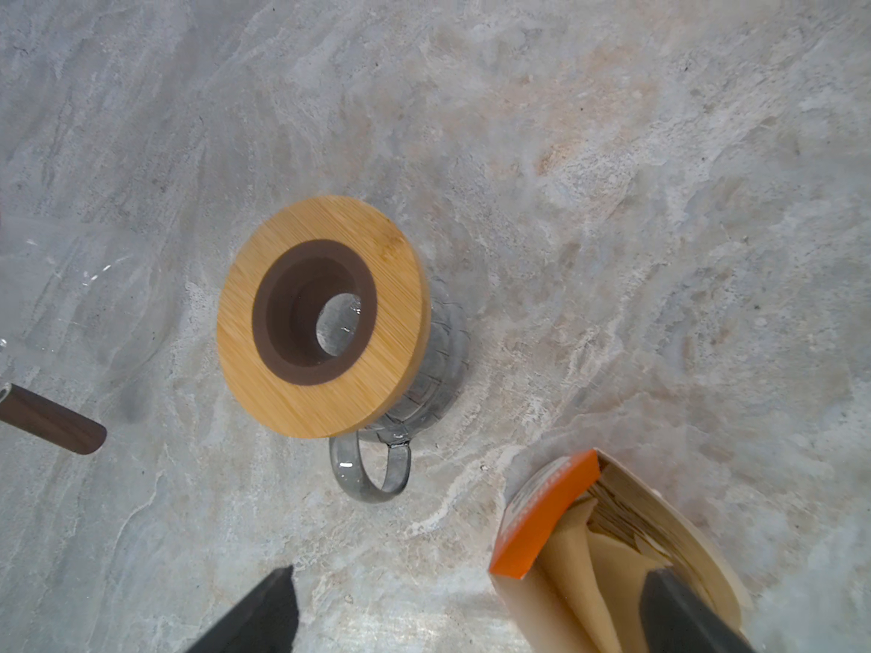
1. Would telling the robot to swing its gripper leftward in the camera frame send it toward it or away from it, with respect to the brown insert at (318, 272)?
toward it
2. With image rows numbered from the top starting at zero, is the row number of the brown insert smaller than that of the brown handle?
yes
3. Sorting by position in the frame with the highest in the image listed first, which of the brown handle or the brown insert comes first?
the brown insert
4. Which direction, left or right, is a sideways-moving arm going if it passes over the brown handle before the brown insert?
right
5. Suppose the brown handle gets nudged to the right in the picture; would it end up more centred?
yes
